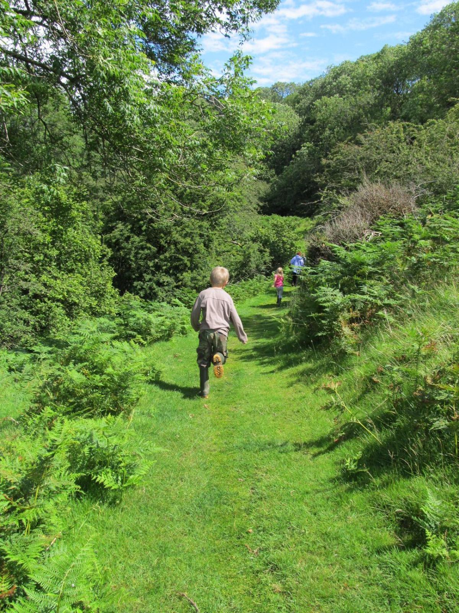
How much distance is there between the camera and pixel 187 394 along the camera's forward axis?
650 cm

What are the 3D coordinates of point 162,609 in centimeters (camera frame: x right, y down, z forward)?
(-45, 206, 255)

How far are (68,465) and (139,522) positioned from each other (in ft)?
2.75

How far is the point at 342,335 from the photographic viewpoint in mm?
6359

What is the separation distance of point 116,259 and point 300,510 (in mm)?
14646

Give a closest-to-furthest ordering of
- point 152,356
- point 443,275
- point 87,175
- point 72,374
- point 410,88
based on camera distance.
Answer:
point 72,374
point 443,275
point 152,356
point 87,175
point 410,88

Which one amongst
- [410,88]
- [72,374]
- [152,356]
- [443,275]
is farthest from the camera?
[410,88]

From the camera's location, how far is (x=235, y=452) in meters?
4.56

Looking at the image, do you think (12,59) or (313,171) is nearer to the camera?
(12,59)

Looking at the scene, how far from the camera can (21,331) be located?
12141mm

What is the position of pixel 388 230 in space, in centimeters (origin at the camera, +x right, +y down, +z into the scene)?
(330, -158, 778)

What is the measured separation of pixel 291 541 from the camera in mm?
3049

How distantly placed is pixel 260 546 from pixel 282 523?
31 centimetres

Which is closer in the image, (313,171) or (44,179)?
(44,179)

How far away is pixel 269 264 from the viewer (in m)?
23.7

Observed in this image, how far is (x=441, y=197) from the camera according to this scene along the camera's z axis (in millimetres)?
10523

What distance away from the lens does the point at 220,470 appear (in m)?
4.20

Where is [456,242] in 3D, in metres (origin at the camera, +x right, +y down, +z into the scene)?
(4.06, -1.14, 6.71)

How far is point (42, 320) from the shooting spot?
502 inches

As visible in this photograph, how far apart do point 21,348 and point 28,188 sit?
5.12m

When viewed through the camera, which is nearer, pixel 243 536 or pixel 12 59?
pixel 243 536

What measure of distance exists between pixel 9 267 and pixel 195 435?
10360 millimetres

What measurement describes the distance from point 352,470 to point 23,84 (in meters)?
8.60
